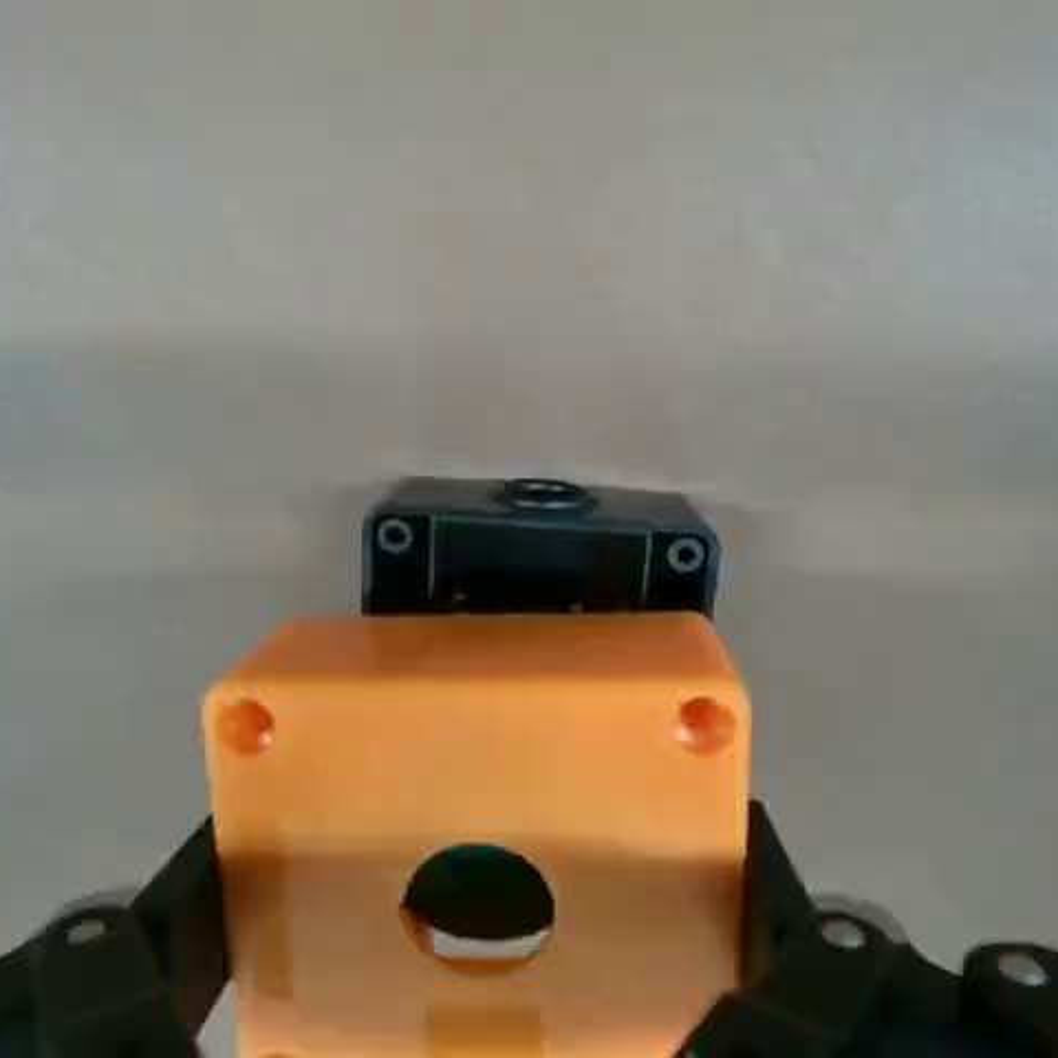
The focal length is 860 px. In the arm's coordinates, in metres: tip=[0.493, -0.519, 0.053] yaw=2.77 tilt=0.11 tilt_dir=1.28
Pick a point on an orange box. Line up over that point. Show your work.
Orange box: pixel (571, 750)
Going straight down, the gripper lands at: (498, 818)
Gap right in the image ≈ 0.013 m
Gap up in the image ≈ 0.030 m
Image right, in the arm's axes = (cos(yaw), sin(yaw)) = (cos(2.77), sin(2.77)) = (-0.932, 0.363)
Image up, in the arm's axes = (-sin(yaw), cos(yaw)) = (-0.363, -0.932)
Move = gap right × image right + gap up × image up = 0.013 × (-0.932, 0.363) + 0.030 × (-0.363, -0.932) = (-0.023, -0.023) m
Goal = tip + move = (0.493, -0.519) + (-0.023, -0.023) = (0.470, -0.542) m
Length of the move = √((-0.023)² + (-0.023)²) = 0.033 m
Lined up before moving (within 0.02 m)? 0.033 ≥ 0.02, so no
